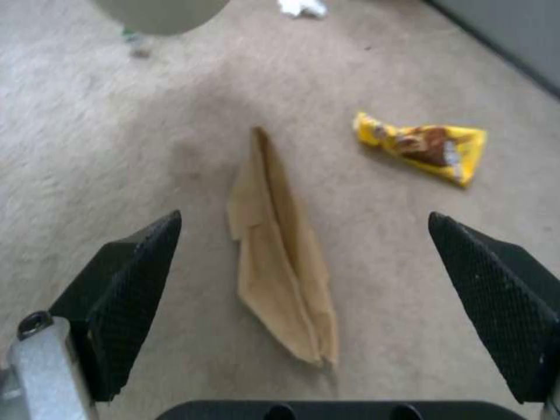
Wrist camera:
Query: Could a parallel gripper set to 50mm close around the tan paper bag? Format: JSON
Result: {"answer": false}
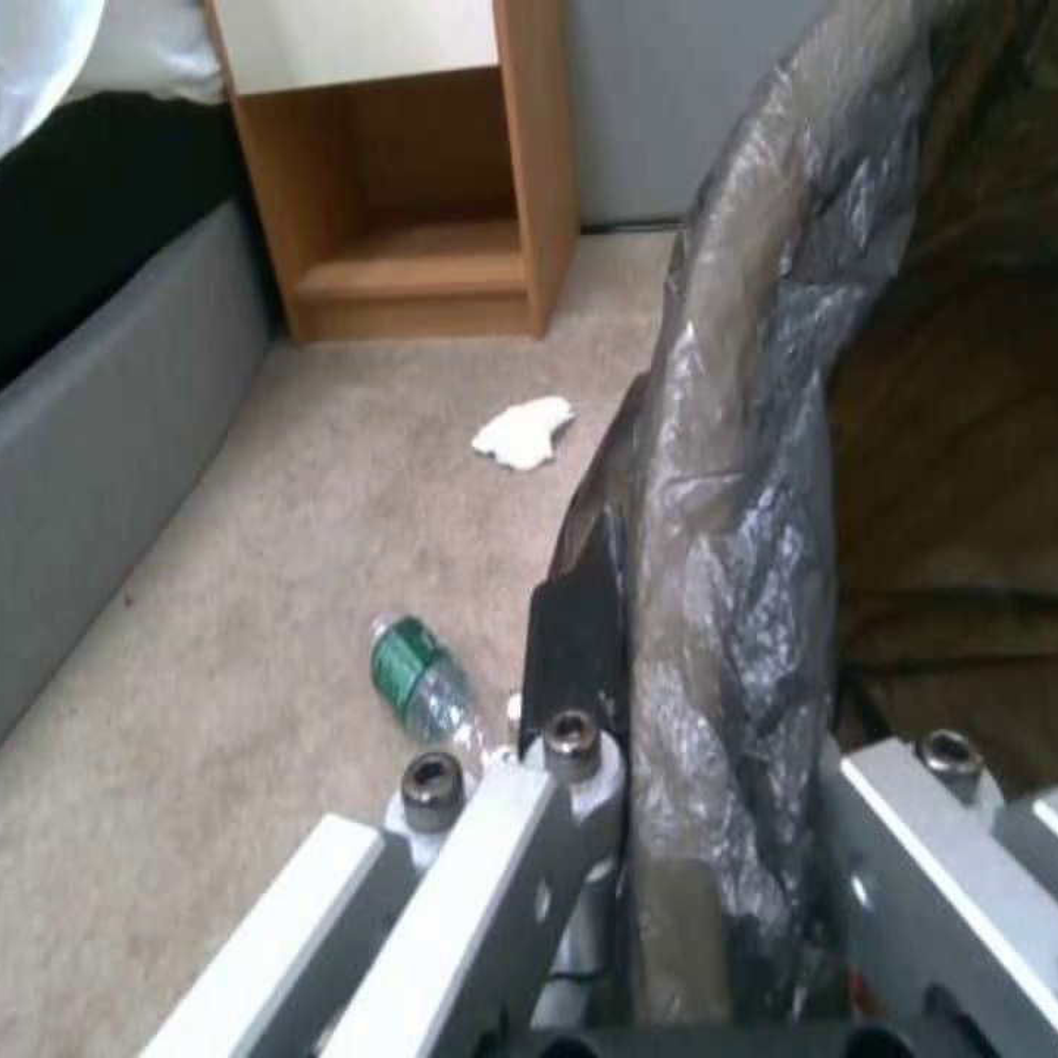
Query: Could a parallel gripper set to 50mm close around the white tissue? Format: JSON
Result: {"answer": false}
